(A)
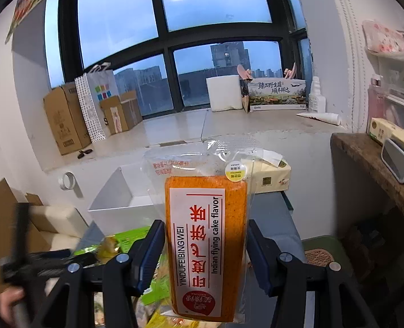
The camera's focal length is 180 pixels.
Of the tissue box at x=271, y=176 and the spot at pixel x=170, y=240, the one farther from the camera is the tissue box at x=271, y=176.
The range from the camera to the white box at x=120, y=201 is 45.9 centimeters.
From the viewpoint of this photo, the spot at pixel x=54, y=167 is 66.5 centimeters away.
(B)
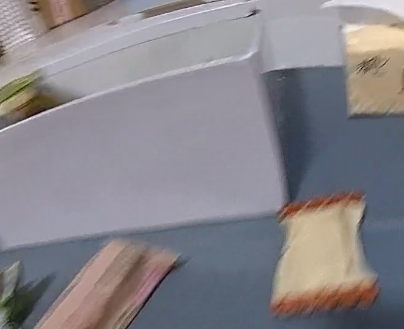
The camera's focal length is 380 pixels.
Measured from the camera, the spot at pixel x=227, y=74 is 21.2 centimeters away.
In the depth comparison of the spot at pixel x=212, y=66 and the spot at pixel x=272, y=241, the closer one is the spot at pixel x=212, y=66.
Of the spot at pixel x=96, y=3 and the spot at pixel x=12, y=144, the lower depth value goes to the spot at pixel x=12, y=144.
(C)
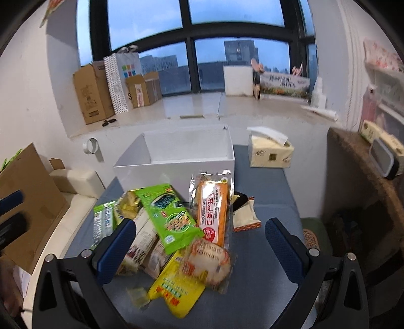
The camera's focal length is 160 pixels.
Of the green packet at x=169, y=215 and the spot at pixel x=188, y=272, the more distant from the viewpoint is the green packet at x=169, y=215.
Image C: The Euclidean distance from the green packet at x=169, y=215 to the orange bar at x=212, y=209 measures 8.0 centimeters.
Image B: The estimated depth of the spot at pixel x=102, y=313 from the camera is 21.2 centimeters.
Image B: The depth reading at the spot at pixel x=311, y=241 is 21.3 centimeters.
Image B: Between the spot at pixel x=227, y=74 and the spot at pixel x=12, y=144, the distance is 16.5 centimeters.
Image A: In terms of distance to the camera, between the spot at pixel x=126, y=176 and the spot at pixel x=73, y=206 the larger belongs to the spot at pixel x=73, y=206.
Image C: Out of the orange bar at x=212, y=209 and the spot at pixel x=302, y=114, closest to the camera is the orange bar at x=212, y=209.
